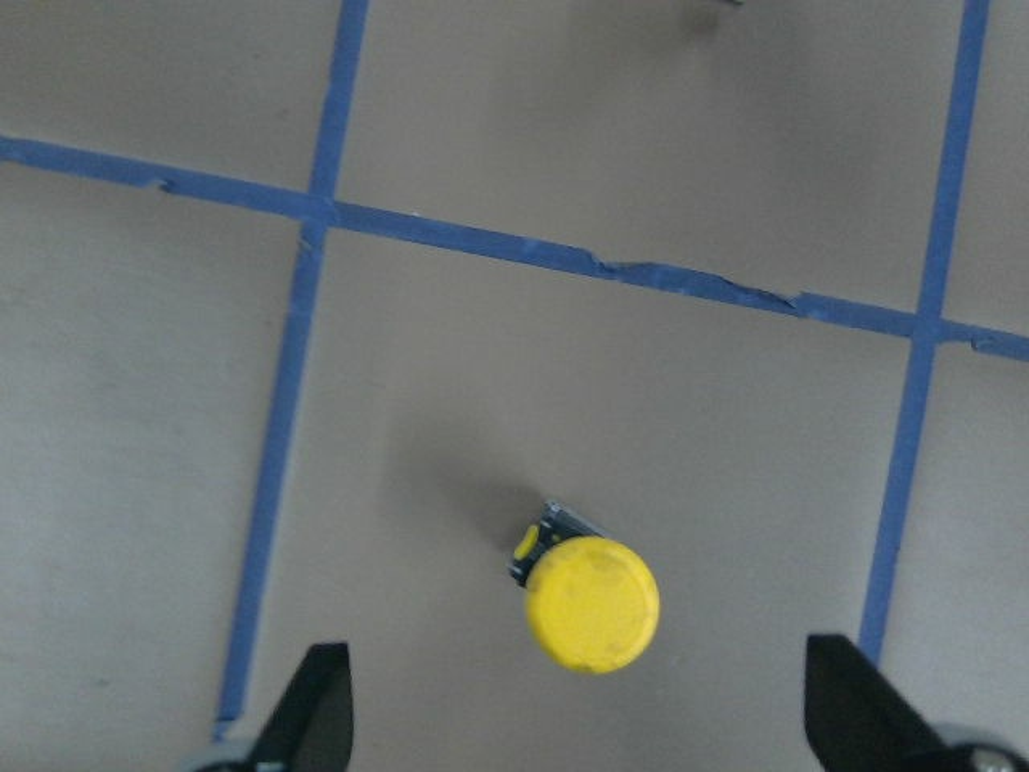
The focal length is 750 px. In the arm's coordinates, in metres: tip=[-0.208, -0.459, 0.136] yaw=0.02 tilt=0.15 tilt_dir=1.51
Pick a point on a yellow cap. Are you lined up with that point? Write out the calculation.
Yellow cap: at (590, 602)
Where the gripper would land: (557, 593)
Error right in the picture ≈ 0.010 m
Error up in the picture ≈ -0.003 m
Picture right, in the arm's axes = (cos(yaw), sin(yaw)) = (cos(0.02), sin(0.02)) = (1.000, 0.020)
Picture up, in the arm's axes = (-sin(yaw), cos(yaw)) = (-0.020, 1.000)
Move = error right × picture right + error up × picture up = 0.010 × (1.000, 0.020) + (-0.003) × (-0.020, 1.000) = (0.010, -0.003) m
New position = tip + move = (-0.208, -0.459) + (0.010, -0.003) = (-0.198, -0.462) m
Length of the move = √(0.010² + (-0.003)²) = 0.010 m
Lined up (within 0.02 m)? 0.010 < 0.02, so yes
